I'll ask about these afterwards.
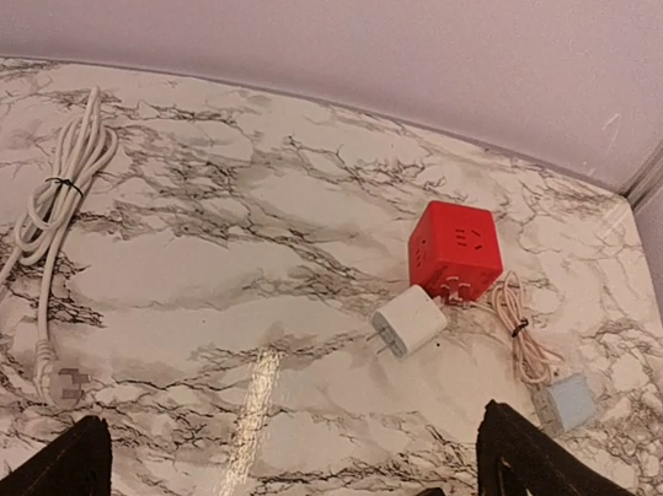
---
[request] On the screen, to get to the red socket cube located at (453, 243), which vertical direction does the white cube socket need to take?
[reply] up
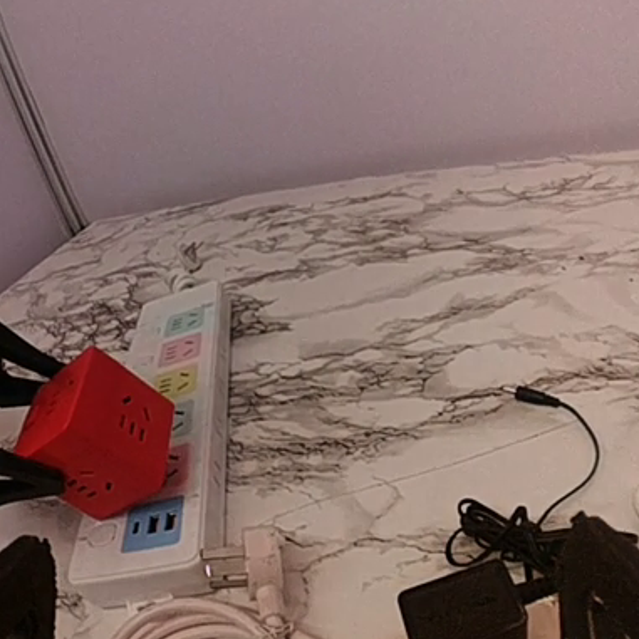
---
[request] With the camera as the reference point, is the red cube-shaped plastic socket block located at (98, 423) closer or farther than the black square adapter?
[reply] farther
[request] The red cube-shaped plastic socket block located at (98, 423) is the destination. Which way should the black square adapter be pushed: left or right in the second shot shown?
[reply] left
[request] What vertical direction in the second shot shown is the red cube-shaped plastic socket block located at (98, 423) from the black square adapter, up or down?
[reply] up
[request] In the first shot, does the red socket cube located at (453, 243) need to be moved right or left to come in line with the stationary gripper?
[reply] left
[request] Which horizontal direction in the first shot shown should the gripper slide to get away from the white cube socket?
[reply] left
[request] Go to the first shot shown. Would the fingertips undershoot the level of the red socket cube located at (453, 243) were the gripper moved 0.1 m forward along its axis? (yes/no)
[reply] yes
